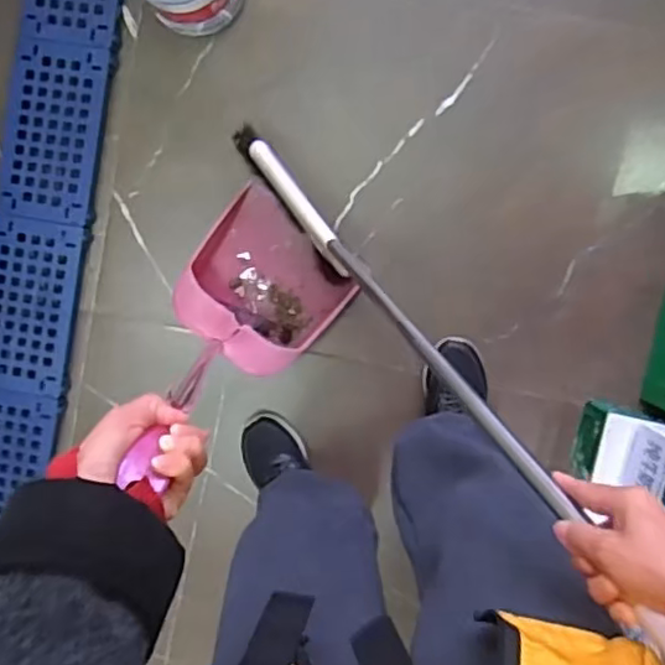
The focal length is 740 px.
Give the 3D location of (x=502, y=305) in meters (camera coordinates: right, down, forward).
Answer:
(0.264, -0.044, 1.182)

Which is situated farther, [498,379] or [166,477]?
[498,379]

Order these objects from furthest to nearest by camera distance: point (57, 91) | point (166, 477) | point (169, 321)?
1. point (169, 321)
2. point (57, 91)
3. point (166, 477)

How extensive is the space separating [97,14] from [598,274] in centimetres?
87.0

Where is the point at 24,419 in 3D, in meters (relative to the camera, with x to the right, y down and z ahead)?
(-0.495, 0.138, 1.171)

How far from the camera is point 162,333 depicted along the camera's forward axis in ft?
4.006

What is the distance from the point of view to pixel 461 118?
1.140 meters

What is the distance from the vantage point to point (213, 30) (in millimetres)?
1118

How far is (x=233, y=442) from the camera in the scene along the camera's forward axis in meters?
1.256

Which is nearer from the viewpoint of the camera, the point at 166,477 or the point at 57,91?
the point at 166,477

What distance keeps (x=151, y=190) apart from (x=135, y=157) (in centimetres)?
5.6

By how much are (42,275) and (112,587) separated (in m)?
0.879

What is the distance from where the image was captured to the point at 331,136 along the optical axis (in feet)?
3.771

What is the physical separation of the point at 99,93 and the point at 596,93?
2.477 feet

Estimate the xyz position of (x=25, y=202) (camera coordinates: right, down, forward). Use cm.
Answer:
(-48.4, -20.5, 113.1)

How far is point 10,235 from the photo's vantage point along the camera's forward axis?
1.134 metres

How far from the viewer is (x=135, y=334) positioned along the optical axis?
1213 mm

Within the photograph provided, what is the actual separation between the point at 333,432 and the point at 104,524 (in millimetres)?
842

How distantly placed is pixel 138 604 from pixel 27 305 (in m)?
0.879

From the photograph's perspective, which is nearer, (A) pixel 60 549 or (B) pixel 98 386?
(A) pixel 60 549

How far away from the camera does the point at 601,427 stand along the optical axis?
3.706ft

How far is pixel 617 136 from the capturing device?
113.4cm

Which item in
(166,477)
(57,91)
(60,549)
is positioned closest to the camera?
(60,549)
